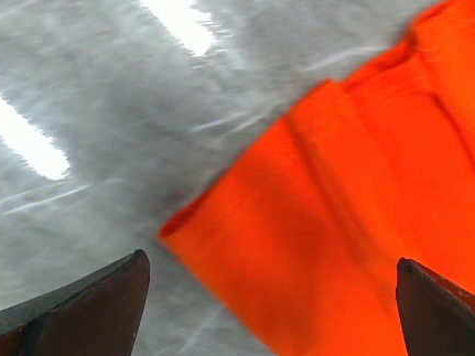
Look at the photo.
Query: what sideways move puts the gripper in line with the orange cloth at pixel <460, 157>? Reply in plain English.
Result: Close to 10 centimetres to the right.
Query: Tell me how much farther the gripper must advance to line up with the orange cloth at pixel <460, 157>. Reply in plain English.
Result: 9 centimetres.
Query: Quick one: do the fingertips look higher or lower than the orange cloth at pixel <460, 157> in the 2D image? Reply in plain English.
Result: In the 2D image, the fingertips appear lower than the orange cloth at pixel <460, 157>.
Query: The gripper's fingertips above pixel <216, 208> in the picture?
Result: No.
